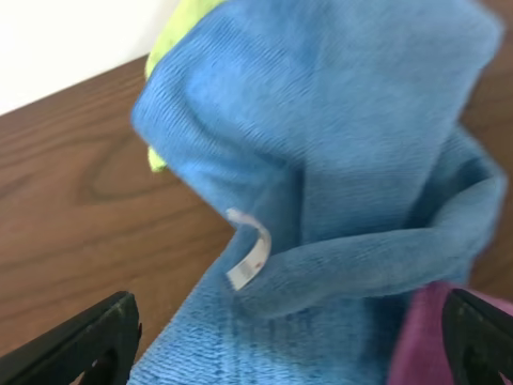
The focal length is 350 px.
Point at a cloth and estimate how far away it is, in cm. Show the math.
Location: (294, 68)
Edges: (198, 192), (503, 192)
Size in pixels = 503 - 198 = 305 px
Physical size: about 14.9 cm
Distance from the camera = focal length * physical size / size in pixels = 350 * 14.9 / 305 = 17.1 cm
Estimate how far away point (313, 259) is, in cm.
12.2
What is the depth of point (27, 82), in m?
0.252
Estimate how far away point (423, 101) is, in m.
0.141
